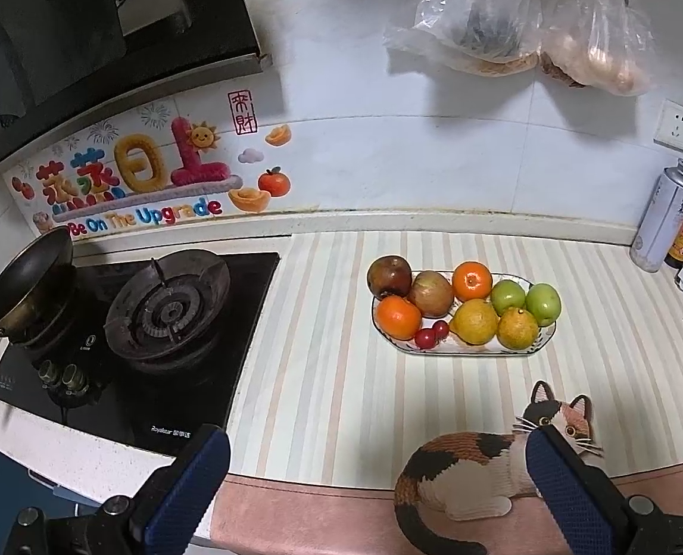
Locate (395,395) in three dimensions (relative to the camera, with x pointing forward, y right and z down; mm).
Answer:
(459, 70, 154)

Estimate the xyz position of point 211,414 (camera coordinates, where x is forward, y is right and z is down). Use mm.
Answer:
(463, -186, 186)

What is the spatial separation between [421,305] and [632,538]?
0.465 metres

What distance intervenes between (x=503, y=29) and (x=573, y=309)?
44.8 centimetres

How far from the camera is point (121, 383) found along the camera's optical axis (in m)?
0.515

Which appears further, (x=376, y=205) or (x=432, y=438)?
(x=376, y=205)

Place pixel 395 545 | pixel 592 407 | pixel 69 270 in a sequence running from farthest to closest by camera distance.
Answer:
pixel 69 270 → pixel 592 407 → pixel 395 545

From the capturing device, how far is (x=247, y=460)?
1.358ft

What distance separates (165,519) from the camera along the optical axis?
0.067 metres

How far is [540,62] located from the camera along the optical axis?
0.416 metres

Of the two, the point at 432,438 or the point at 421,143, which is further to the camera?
the point at 421,143

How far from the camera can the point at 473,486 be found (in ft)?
1.162

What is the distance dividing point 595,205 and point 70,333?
1.114m

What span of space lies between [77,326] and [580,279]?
101.5cm

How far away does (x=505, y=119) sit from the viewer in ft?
1.712

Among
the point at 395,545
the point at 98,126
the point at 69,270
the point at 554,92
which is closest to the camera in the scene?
the point at 395,545

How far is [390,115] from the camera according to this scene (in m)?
0.555

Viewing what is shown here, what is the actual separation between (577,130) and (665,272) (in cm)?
37.6

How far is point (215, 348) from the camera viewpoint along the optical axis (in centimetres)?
54.6

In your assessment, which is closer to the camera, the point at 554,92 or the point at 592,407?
the point at 592,407

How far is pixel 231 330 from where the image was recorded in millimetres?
570

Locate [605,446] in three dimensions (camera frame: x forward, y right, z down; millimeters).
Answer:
(350, 346, 215)

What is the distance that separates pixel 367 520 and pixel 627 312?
0.549 meters
